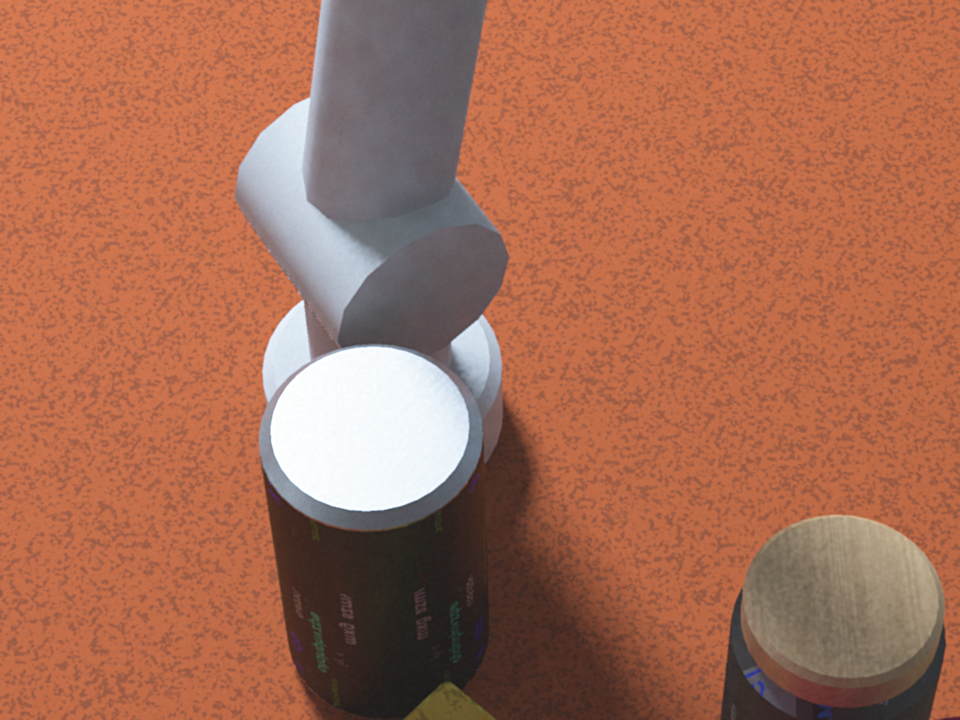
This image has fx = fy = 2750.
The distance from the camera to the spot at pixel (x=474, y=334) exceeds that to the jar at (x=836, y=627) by 17.9 cm.
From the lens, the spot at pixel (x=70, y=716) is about 89.0 cm away.
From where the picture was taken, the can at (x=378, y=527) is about 79.0 cm away.
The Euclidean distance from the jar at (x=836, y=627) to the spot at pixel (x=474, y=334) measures 22.0 cm.
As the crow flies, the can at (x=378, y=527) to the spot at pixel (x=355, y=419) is 3.6 cm.
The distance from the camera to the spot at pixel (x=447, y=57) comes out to 78.8 cm.
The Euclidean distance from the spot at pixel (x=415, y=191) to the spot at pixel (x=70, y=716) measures 21.0 cm.
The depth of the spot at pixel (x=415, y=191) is 82.7 cm.
